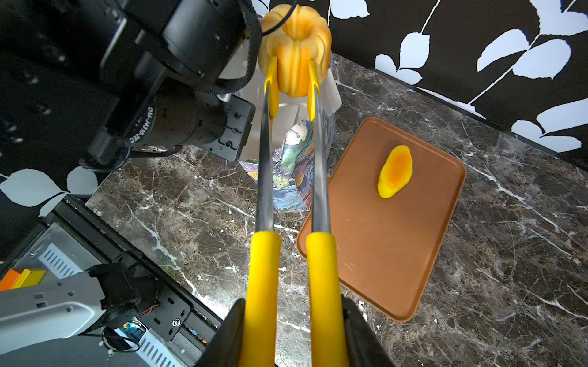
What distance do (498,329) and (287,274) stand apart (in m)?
0.424

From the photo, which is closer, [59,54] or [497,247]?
[59,54]

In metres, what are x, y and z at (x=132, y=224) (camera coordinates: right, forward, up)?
(-0.367, 0.476, -0.077)

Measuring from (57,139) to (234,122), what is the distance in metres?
0.149

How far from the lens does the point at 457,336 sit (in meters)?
0.401

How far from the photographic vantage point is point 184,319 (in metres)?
0.411

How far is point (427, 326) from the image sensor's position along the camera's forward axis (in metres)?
0.406

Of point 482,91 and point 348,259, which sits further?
point 482,91

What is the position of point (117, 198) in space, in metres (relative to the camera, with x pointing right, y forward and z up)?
(-0.418, 0.495, -0.022)

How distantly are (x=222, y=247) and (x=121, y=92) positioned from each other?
38.5cm

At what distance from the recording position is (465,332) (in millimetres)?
402

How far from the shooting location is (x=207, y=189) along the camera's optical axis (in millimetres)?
497

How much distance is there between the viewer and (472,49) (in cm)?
46.1

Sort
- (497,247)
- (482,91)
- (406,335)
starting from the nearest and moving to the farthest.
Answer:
1. (406,335)
2. (497,247)
3. (482,91)

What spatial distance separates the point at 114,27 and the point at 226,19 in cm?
5.5

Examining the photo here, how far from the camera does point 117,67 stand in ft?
0.356

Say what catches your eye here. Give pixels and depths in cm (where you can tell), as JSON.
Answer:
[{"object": "paper bag", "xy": [292, 180], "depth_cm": 32.3}, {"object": "brown tray", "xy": [381, 254], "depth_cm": 44.3}, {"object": "oval bun", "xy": [395, 172], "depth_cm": 45.4}, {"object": "marble table", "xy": [197, 202], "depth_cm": 48.8}, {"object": "ring-shaped bundt", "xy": [294, 47]}]

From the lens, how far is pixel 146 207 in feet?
1.597
